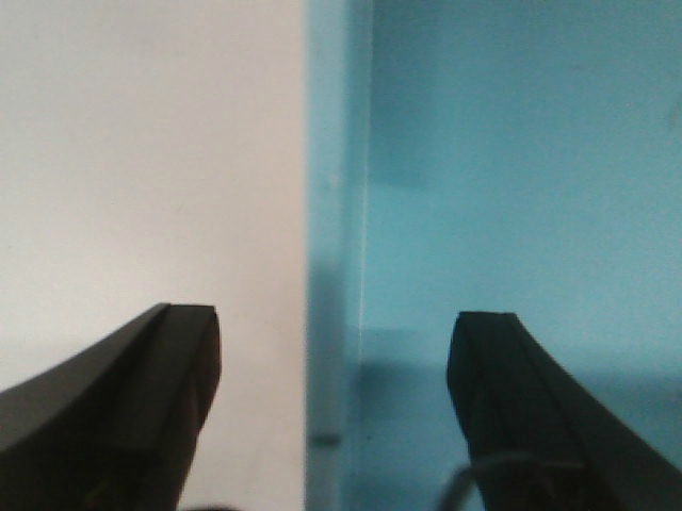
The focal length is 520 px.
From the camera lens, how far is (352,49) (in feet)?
0.565

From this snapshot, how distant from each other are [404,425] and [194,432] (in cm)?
12.5

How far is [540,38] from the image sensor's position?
169mm

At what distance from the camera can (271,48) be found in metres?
0.175

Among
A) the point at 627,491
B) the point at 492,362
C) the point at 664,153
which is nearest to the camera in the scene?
the point at 627,491

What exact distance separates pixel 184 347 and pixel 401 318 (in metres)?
0.110

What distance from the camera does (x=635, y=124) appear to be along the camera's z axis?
0.175 metres

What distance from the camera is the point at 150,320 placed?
0.340 feet

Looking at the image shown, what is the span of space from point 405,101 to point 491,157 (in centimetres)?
3.5

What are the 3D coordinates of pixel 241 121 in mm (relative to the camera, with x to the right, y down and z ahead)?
(-30, -38, 181)

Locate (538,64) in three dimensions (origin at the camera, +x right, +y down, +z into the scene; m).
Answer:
(0.067, -0.054, 0.171)

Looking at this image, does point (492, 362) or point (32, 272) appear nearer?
point (492, 362)

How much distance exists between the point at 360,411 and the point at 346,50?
13.4cm

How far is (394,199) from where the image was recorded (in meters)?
0.183

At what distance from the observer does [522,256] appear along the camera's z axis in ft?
0.608

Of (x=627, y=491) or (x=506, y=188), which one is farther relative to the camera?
(x=506, y=188)

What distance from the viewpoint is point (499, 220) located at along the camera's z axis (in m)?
0.183

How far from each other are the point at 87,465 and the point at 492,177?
0.148 m

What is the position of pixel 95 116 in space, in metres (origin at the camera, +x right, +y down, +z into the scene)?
(-0.081, -0.040, 0.184)

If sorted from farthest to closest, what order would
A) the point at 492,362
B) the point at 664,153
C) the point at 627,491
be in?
the point at 664,153 > the point at 492,362 > the point at 627,491

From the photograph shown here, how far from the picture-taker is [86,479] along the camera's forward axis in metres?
0.069

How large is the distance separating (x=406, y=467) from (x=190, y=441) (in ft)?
0.451
